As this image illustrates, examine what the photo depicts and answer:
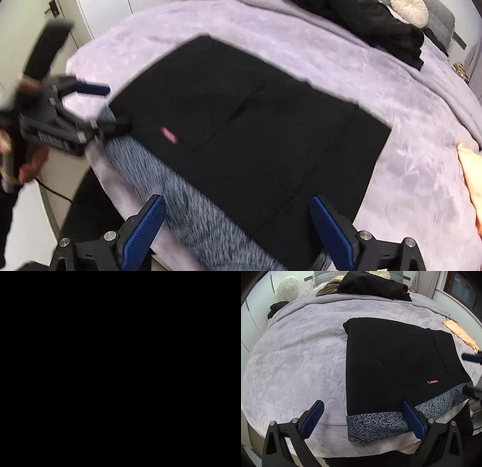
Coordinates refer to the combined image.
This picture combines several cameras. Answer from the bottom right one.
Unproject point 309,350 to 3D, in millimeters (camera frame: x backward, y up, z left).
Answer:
(-185, 52, 121)

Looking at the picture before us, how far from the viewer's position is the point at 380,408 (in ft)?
0.335

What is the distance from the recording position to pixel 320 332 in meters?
0.208

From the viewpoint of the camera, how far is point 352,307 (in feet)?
0.948

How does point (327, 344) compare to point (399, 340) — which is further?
point (327, 344)

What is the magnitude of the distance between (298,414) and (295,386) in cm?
5.5

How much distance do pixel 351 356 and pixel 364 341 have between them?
0.031 metres

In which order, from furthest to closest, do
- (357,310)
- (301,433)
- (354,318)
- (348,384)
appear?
1. (357,310)
2. (354,318)
3. (348,384)
4. (301,433)

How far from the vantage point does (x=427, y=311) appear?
0.344 metres

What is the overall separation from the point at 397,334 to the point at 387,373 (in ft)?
0.250

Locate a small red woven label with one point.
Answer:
(432, 382)

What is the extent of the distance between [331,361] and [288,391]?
0.110 metres

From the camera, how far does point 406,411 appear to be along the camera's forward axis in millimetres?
91

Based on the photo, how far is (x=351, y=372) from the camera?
12.0cm

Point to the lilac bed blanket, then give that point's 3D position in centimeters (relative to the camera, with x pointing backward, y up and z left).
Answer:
[293, 361], at (-17.0, 2.7, 15.7)

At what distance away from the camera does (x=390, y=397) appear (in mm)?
108

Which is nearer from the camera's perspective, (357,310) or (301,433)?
(301,433)

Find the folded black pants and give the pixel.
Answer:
(399, 361)

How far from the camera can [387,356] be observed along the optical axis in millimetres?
128

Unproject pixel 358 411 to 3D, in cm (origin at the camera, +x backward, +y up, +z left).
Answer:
(-10.0, -4.4, 0.4)
